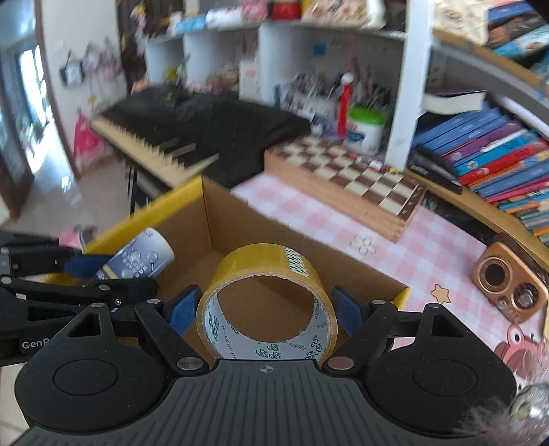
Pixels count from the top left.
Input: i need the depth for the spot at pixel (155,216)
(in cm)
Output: about 24.2 cm
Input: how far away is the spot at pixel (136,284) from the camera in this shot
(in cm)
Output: about 15.2 cm
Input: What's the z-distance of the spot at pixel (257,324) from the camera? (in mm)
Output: about 269 mm
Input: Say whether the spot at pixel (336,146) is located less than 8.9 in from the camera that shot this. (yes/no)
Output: no
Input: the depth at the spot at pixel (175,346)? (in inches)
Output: about 2.5 in
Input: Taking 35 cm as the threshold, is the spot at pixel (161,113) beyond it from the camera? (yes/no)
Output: yes
